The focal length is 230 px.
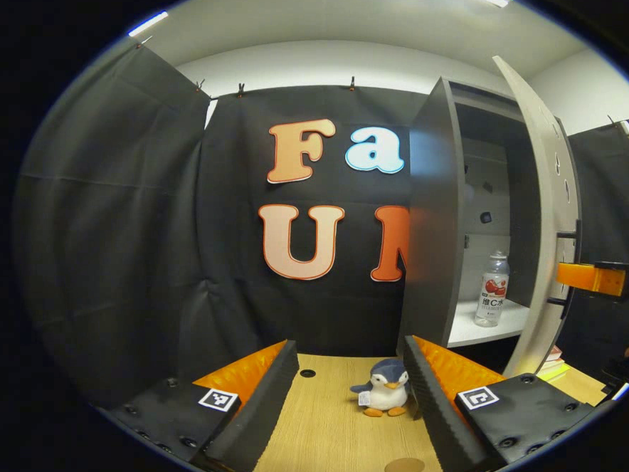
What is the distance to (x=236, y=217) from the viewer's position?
3.406 ft

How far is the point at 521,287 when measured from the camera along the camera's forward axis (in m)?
0.524

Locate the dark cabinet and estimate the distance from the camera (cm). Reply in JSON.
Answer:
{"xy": [432, 215], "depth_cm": 51.1}

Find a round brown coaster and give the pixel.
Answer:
(405, 468)

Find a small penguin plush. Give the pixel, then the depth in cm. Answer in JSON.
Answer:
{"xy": [386, 396], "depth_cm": 50.3}

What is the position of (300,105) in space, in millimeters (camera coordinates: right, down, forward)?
(-104, -756, 1011)

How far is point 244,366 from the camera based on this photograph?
0.357 feet

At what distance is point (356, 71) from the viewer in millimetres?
975

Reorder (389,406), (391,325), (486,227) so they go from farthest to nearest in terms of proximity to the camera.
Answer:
(391,325), (486,227), (389,406)

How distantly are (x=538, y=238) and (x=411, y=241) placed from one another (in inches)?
17.48

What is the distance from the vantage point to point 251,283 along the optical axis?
1.034 metres

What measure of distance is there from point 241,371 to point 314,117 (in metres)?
1.162

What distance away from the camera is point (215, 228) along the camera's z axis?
104.6cm

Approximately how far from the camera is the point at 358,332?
95.5cm

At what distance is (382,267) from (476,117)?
2.439ft

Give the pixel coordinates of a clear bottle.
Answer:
(492,290)

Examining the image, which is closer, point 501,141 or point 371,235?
point 501,141

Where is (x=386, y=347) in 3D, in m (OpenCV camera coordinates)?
(0.318, 0.607, 0.940)

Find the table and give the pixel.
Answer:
(322, 435)

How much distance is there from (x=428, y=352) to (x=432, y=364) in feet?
0.056

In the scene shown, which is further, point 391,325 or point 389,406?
point 391,325

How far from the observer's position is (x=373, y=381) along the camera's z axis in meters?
0.528
